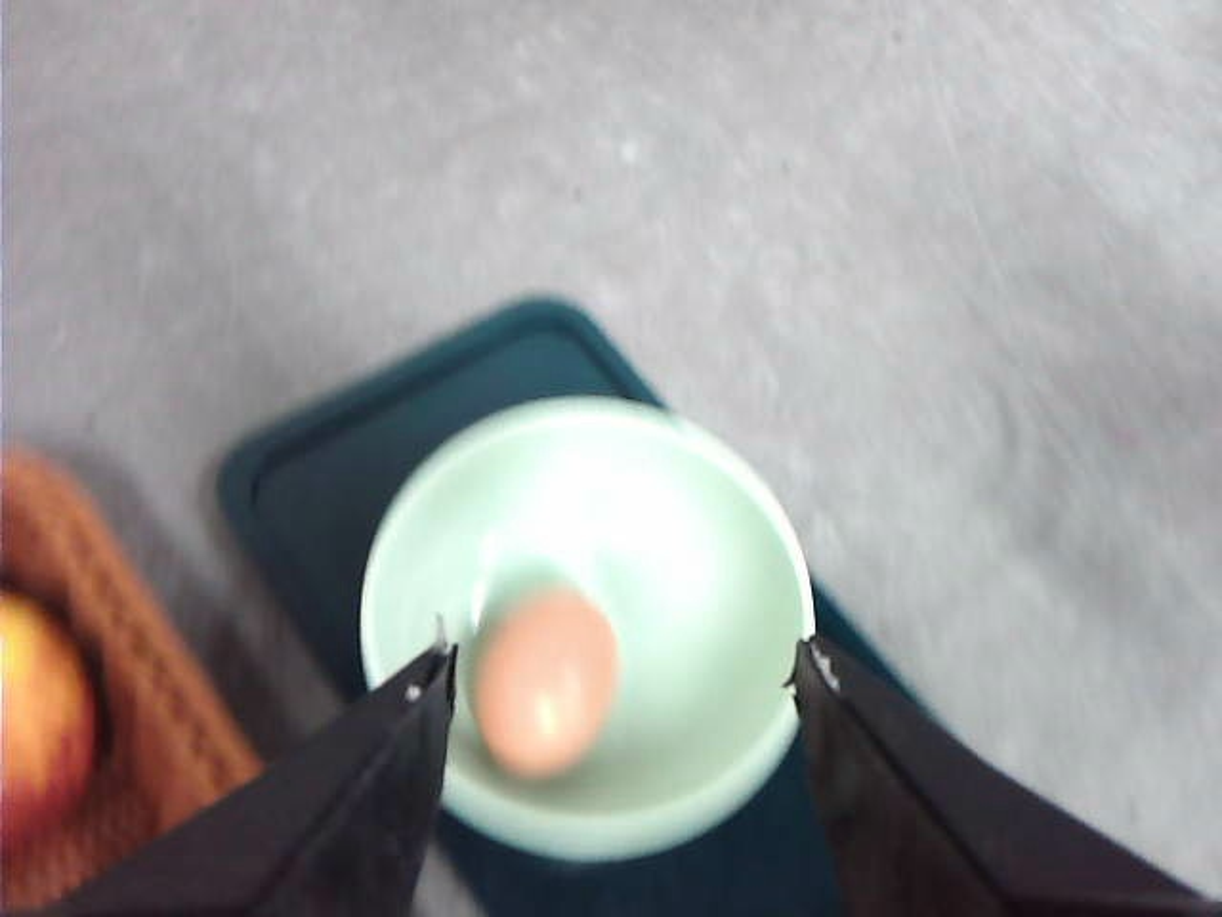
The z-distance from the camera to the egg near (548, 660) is 28.6 cm.
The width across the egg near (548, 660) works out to 4.6 cm.
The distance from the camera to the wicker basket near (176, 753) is 22.6 cm.
